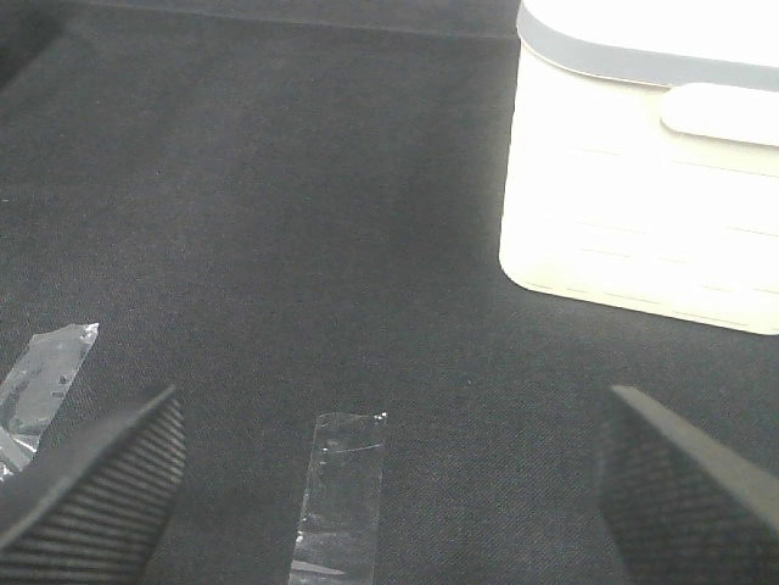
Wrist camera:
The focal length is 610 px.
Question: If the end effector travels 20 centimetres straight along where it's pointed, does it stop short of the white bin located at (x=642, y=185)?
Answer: yes

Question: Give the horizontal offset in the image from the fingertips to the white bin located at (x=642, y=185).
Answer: right 15 centimetres

